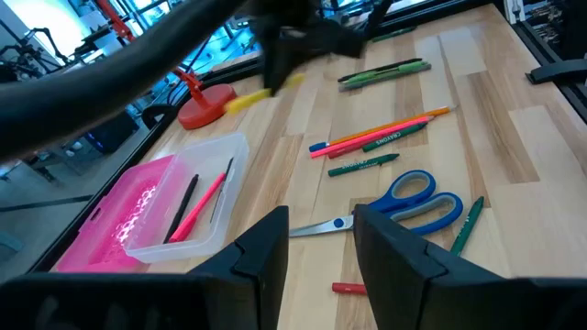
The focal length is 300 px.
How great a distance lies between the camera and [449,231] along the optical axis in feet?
0.87

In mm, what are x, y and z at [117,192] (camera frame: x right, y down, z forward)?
(-320, 45, 531)

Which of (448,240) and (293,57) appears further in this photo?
(293,57)

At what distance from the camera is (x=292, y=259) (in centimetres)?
31.0

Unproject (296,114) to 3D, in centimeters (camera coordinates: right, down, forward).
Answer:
(0.3, -9.6, 53.1)

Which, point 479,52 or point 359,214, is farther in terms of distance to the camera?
point 479,52

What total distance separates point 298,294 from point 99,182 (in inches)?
126.79

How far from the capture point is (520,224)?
246mm

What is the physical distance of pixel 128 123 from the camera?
137.58 inches

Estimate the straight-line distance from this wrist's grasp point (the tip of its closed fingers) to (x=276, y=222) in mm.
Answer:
27

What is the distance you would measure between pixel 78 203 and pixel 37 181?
1318mm

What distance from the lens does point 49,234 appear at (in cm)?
250.4

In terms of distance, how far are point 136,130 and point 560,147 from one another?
3955 millimetres

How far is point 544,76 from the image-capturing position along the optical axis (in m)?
0.35

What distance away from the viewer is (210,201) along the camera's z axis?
43.3 cm

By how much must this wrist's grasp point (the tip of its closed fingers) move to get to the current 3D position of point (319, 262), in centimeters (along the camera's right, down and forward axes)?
(1.4, 7.5, 18.5)

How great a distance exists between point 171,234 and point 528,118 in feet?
1.49

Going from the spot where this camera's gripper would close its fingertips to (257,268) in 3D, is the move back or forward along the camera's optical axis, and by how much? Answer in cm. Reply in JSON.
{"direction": "back", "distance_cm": 4.8}

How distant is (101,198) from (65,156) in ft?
11.63

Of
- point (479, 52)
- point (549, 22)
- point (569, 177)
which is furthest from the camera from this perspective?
point (549, 22)

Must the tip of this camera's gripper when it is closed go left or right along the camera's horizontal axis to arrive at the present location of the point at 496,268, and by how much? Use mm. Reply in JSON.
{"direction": "right", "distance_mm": 147}

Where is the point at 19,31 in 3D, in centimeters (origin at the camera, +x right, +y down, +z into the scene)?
(-306.3, -151.6, 327.5)

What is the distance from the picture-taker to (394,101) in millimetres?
443

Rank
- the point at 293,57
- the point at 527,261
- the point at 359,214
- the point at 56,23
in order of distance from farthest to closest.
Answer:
the point at 56,23
the point at 293,57
the point at 527,261
the point at 359,214

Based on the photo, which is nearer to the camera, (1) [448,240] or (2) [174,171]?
(1) [448,240]

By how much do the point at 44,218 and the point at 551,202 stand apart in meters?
3.61

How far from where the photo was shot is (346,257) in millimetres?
288
